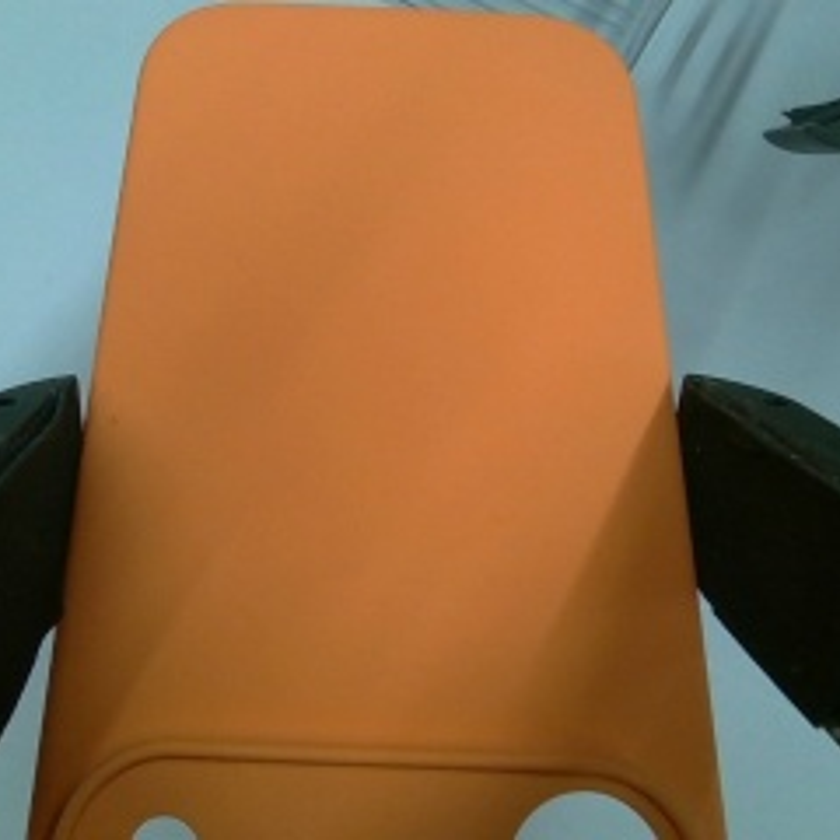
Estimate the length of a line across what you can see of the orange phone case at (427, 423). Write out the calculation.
Real size ≈ 6.8 cm
Endpoints: (89, 423), (673, 423)
Size in pixels = 673 - 89 = 584 px
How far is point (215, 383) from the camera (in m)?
0.089
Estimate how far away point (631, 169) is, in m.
0.100
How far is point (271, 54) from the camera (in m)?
0.104
